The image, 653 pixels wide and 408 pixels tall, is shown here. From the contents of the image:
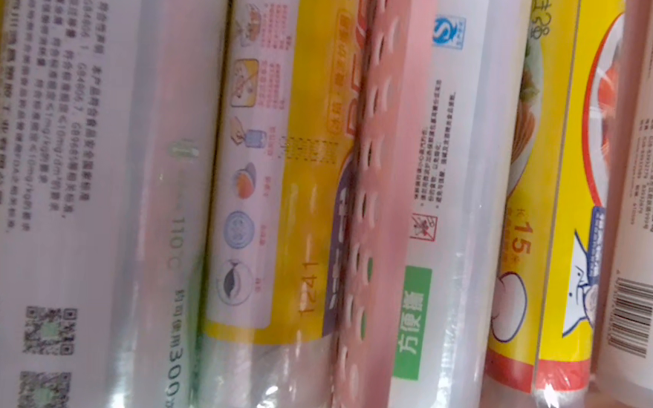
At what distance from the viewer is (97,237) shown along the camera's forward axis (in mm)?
130

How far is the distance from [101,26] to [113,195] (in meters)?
0.04

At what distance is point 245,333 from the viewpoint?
14.6 cm

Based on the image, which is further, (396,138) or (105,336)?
(105,336)

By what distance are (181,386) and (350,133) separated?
7.9 centimetres

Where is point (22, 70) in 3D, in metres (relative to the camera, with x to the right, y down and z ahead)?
(-0.065, -0.028, 0.131)

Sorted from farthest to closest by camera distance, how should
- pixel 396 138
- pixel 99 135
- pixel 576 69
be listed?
pixel 576 69 → pixel 99 135 → pixel 396 138

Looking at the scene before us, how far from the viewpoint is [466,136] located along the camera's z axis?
0.15 meters

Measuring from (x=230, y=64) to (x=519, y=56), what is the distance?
0.289ft

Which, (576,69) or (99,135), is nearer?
(99,135)

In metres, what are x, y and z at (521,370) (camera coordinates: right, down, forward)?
(0.069, 0.056, 0.167)

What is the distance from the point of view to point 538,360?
0.16 metres

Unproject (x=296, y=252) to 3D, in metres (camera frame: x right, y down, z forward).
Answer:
(-0.007, 0.013, 0.144)

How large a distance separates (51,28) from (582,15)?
0.502ft

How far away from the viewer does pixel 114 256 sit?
0.13m

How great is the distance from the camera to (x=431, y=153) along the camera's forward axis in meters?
0.15

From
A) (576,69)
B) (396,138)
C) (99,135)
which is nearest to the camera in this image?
(396,138)

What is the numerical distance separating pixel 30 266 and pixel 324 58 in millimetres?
82

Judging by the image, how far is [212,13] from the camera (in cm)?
14.3

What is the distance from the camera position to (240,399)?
14.9 centimetres

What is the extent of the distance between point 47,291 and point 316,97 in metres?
0.07

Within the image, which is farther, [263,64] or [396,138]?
[263,64]

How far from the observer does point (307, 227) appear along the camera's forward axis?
5.69 inches
